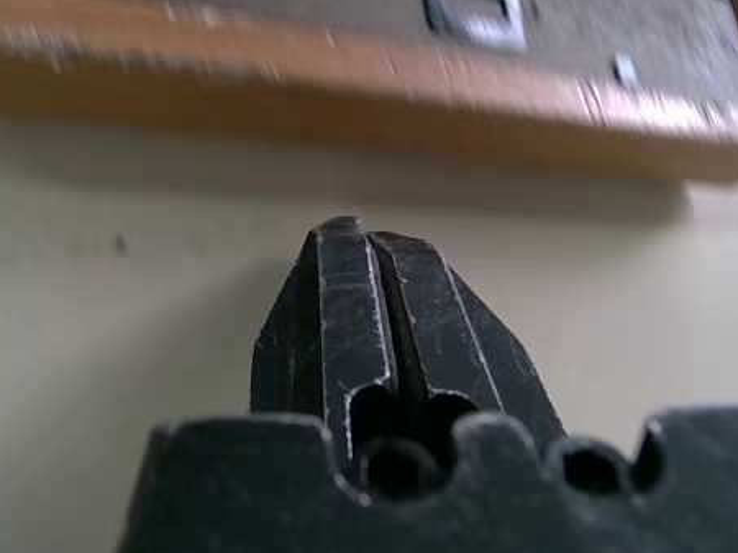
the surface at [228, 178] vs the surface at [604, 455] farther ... the surface at [228, 178]
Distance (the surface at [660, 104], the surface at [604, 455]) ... 114 mm
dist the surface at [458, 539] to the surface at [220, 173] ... 76 mm
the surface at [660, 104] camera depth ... 150 mm
